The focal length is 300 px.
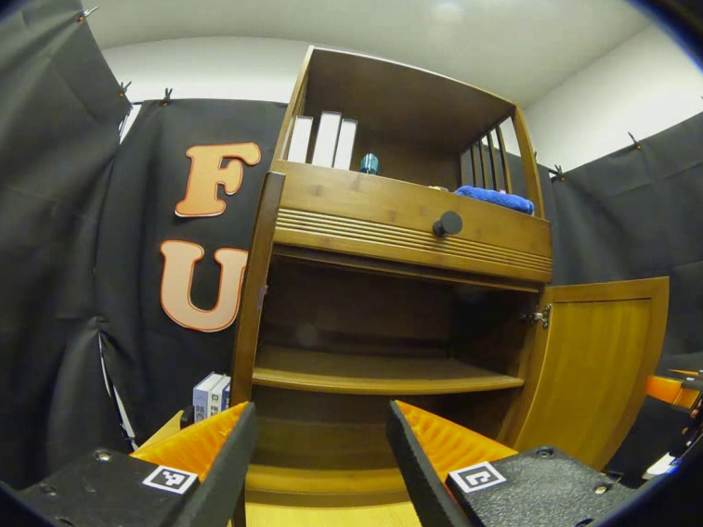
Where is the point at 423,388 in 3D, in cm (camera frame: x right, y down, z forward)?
(12.8, 24.3, 46.2)

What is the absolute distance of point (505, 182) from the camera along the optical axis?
0.700m

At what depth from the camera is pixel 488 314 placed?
0.685 meters

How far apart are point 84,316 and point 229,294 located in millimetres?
531

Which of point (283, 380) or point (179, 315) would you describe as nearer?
point (283, 380)

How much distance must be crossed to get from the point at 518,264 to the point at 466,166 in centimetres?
61.3

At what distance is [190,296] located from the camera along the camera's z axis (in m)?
0.859

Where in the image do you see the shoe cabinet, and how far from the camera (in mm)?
[399, 293], 799 mm

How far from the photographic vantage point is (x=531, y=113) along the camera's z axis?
169.3 centimetres

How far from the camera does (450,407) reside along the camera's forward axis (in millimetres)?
739

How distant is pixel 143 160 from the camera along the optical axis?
85.9 cm

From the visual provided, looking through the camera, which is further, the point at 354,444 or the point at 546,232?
the point at 354,444

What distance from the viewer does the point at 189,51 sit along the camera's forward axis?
1048 mm

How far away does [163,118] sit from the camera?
2.979 ft

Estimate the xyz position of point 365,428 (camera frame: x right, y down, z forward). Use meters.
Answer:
(0.054, 0.559, 0.764)

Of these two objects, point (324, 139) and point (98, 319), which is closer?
point (324, 139)

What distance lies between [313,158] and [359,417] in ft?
2.562

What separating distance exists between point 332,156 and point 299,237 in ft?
0.748
